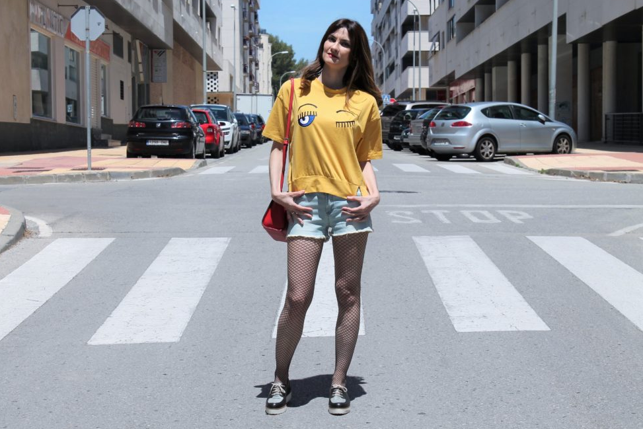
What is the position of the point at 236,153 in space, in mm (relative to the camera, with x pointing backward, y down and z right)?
(-32611, -2151, -2992)

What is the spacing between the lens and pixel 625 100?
3658 centimetres

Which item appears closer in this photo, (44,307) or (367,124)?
(367,124)

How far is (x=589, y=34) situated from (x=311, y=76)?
30.2 metres

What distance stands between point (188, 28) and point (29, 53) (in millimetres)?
25543

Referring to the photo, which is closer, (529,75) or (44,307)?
(44,307)

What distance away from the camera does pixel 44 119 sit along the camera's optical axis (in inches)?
1142

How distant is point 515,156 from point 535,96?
26.2 meters

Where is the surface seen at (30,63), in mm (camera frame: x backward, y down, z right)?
(-27485, -4487, -8678)

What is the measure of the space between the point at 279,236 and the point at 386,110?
33216 mm

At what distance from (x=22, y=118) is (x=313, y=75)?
79.6ft

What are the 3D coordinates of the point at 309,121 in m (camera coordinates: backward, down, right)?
(-4.18, -0.42, -0.05)

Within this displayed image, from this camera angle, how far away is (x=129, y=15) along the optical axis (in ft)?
118

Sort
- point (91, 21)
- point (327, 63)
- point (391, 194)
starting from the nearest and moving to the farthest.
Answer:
point (327, 63) < point (391, 194) < point (91, 21)

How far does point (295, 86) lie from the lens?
4255mm

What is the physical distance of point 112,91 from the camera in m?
38.8

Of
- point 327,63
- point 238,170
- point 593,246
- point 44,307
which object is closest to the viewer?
point 327,63

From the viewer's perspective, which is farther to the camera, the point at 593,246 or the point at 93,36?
the point at 93,36

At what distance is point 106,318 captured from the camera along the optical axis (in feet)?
20.5

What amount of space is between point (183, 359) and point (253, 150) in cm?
3169

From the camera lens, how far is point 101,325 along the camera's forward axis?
6.06 meters

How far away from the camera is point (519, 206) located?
1207 cm

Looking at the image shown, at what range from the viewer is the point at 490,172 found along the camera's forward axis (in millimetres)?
19563
